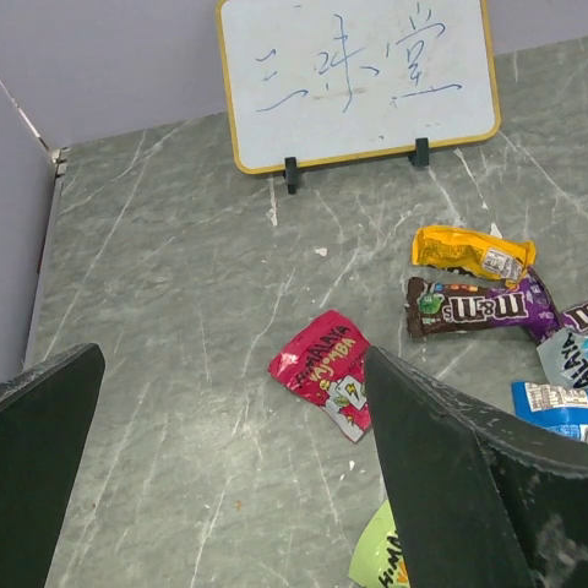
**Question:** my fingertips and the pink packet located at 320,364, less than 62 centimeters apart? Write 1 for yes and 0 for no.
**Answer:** 1

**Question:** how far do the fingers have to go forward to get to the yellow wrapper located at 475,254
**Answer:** About 23.9 centimeters

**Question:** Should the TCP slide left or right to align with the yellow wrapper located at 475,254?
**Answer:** Right

